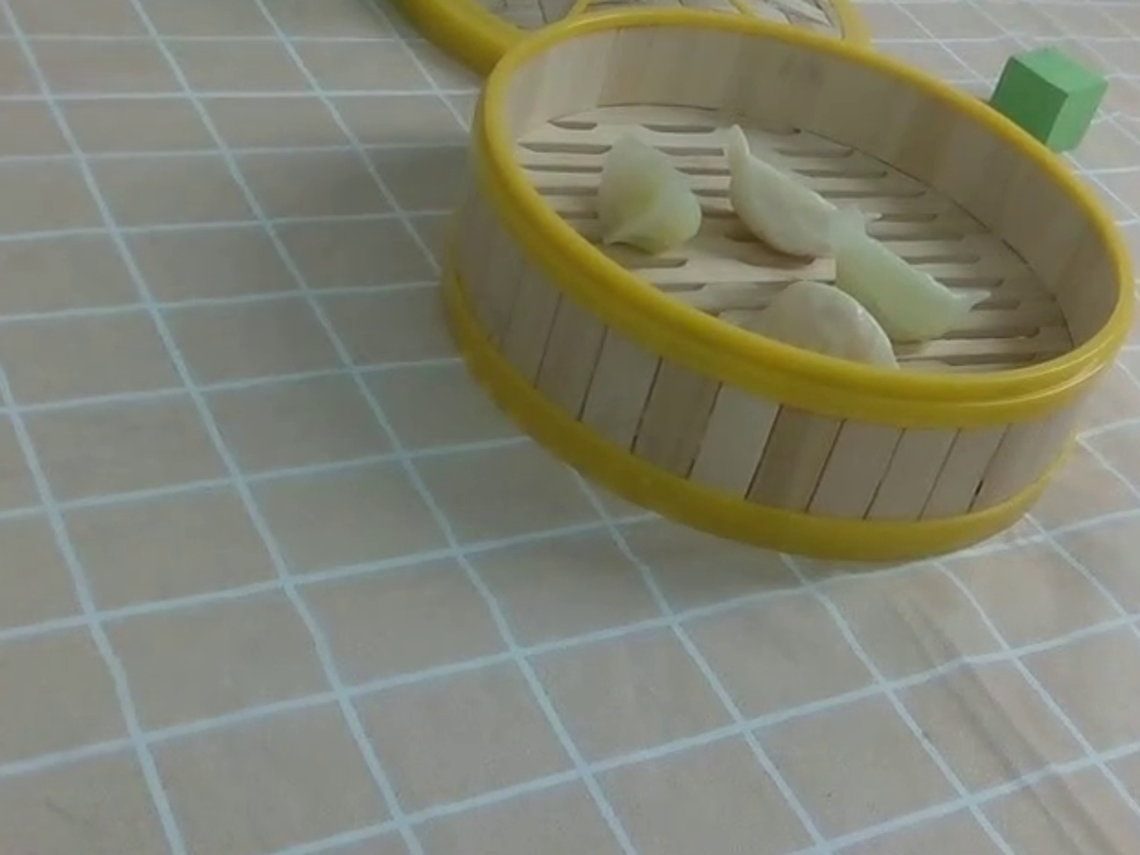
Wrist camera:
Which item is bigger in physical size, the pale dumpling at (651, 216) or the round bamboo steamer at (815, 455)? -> round bamboo steamer
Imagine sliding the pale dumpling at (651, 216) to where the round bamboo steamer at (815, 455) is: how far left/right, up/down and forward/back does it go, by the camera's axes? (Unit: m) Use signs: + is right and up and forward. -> (0.048, -0.077, -0.063)
